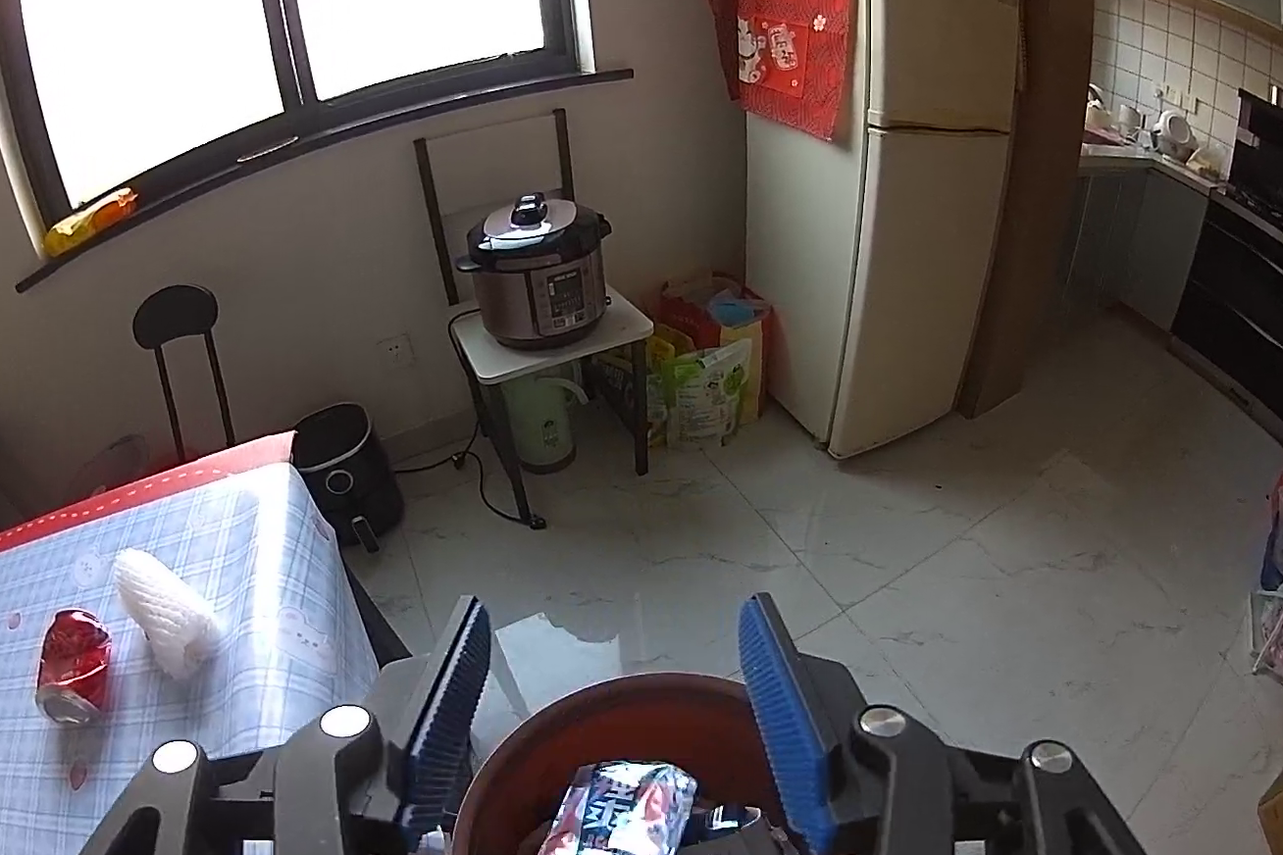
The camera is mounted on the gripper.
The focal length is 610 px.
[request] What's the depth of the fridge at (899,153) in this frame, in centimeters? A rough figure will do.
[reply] 98cm.
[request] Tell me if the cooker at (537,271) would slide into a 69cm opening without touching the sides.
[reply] Yes.
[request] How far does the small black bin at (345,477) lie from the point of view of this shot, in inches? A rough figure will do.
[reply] 51in.
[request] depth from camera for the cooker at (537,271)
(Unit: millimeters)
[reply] 1088mm.
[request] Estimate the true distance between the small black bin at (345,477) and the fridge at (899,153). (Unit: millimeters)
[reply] 1373mm.
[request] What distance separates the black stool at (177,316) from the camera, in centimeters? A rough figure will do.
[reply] 98cm.
